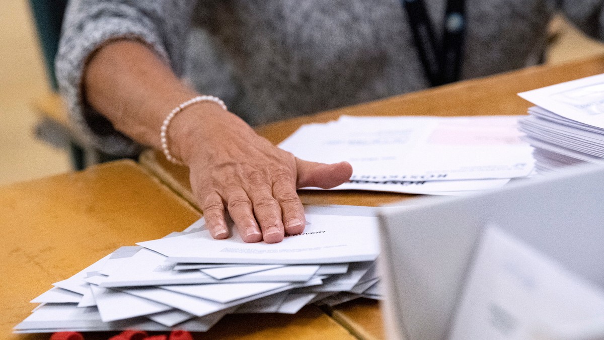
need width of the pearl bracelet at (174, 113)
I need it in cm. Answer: 7 centimeters
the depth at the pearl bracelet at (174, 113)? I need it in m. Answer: 0.82 meters
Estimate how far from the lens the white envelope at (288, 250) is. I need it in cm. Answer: 62 centimeters
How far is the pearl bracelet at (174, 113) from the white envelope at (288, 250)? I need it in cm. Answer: 25 centimeters
